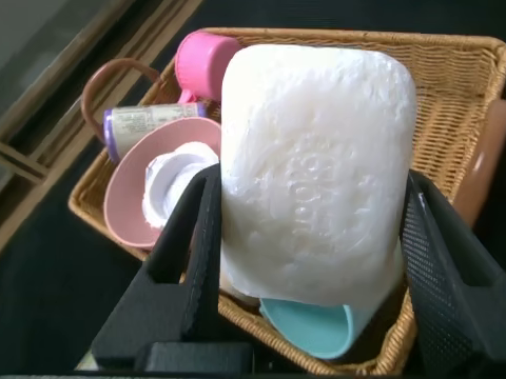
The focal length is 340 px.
the white rounded soap bar long side - 3.6 in
the white rounded soap bar physical width - 2.4 in
lens-to-white rounded soap bar distance - 4.5 in
